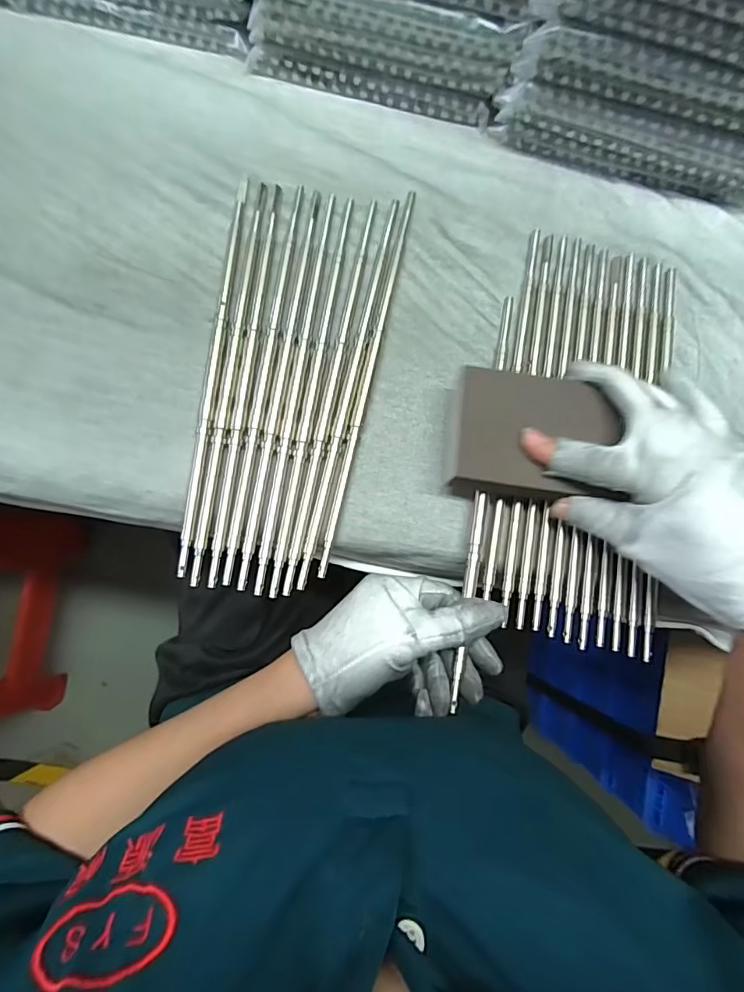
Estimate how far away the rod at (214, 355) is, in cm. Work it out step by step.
Endpoints: (250, 184), (184, 572)
Actual size ≈ 24.5 cm
Size in the image = √((250 − 184)² + (572 − 184)²) = 394 px
Focal length ≈ 480 px
Distance from the camera = focal length × actual size ÷ size in the image = 480 × 24.5 ÷ 394 = 29.8 cm
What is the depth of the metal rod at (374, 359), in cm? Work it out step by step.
Endpoints: (411, 193), (321, 575)
Actual size ≈ 25.0 cm
Size in the image = √((411 − 321)² + (575 − 193)²) = 392 px
Distance from the camera = focal length × actual size ÷ size in the image = 480 × 25.0 ÷ 392 = 30.6 cm
